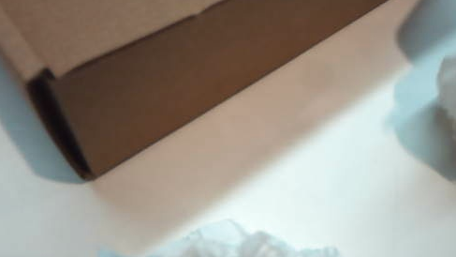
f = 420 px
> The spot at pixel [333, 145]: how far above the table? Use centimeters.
Approx. 0.0 centimeters
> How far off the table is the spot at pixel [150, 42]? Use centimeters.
Approx. 5.9 centimeters
